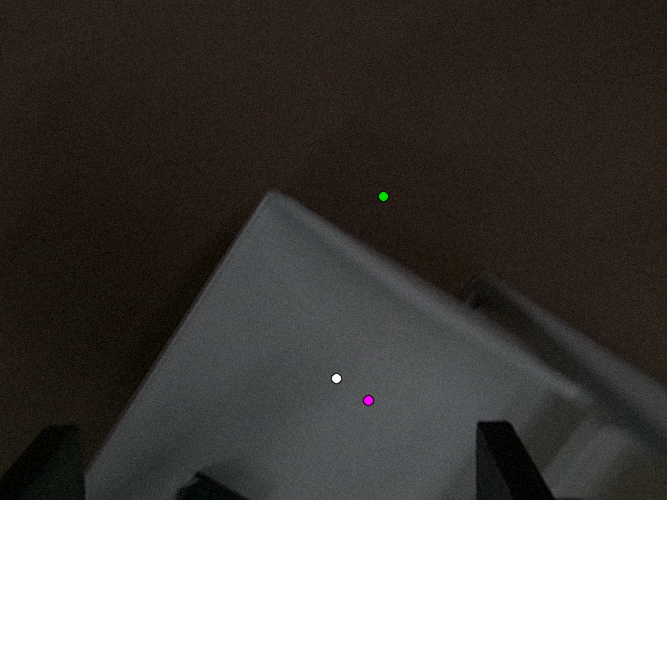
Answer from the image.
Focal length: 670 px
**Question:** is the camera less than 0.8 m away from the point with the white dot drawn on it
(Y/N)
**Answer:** Y

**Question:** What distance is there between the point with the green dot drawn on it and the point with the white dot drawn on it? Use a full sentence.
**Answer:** Straight-line distance, the point with the green dot drawn on it to the point with the white dot drawn on it: 0.116 m.

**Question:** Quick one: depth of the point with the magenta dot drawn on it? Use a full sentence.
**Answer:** In this image, the depth of the point with the magenta dot drawn on it is roughly 0.361 m.

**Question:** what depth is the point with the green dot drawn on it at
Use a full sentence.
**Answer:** The image puts the point with the green dot drawn on it at a depth of 0.407 m.

